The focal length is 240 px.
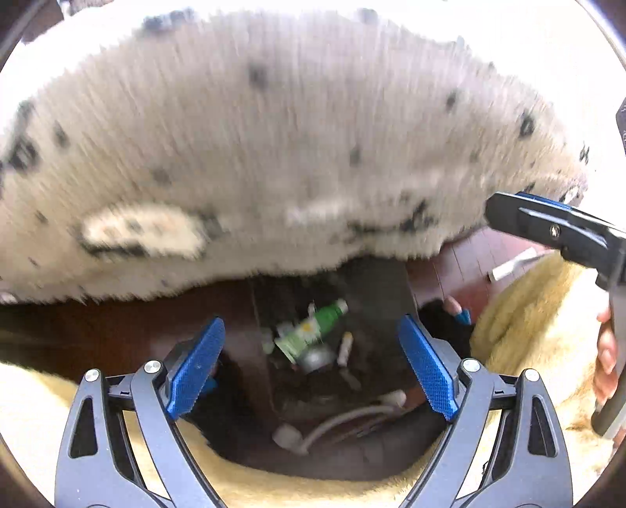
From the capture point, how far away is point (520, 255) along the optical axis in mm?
671

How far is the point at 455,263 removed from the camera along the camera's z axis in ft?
2.023

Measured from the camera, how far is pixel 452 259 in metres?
0.620

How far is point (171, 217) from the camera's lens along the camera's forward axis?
11.9 cm

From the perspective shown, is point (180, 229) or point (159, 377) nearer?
point (159, 377)

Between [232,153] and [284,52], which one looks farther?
[232,153]

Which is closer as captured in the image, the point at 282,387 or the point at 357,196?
the point at 357,196

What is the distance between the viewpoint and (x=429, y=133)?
0.113 m

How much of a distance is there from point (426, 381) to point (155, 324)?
53.4cm

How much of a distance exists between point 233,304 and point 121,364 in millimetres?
335

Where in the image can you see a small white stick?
(345, 348)

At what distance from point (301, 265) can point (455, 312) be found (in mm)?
409

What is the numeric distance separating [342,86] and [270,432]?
1.637 feet

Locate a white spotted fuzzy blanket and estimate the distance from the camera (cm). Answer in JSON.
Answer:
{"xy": [274, 156], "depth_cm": 10.6}

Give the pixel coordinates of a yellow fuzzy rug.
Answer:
(528, 313)

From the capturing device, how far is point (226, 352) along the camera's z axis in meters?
0.432

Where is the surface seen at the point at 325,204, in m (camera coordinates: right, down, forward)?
(0.007, -0.029, 0.149)

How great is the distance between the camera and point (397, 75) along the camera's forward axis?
85 mm

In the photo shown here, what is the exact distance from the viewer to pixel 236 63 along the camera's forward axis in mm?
68

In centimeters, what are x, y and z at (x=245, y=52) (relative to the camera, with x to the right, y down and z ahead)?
(-2.6, -7.7, 6.7)
